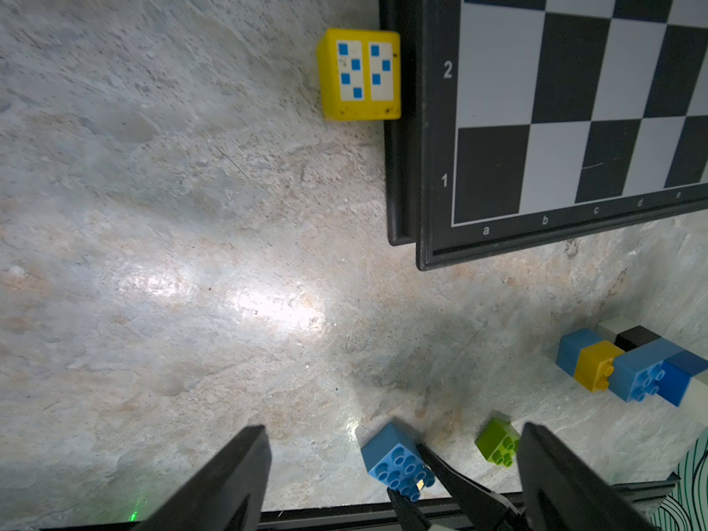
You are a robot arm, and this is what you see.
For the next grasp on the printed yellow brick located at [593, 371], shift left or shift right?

Right

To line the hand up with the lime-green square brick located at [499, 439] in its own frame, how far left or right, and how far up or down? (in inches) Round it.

4 in right, 7 in down

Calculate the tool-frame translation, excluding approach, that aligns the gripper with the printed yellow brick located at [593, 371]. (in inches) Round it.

7 in right, 4 in down

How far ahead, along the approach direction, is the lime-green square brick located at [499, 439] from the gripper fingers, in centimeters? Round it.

12 cm

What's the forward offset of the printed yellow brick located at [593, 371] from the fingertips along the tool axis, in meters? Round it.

0.13 m

